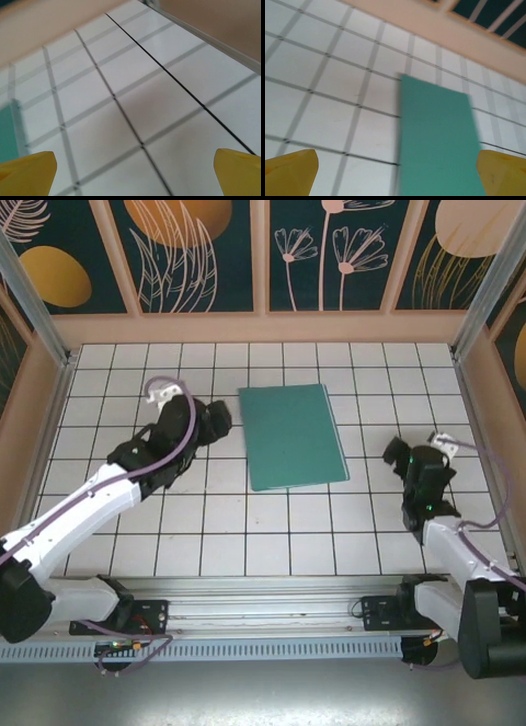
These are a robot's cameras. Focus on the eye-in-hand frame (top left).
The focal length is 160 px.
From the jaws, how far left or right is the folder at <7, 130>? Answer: Roughly 23.1 cm to the left.
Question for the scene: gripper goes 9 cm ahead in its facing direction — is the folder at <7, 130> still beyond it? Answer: yes
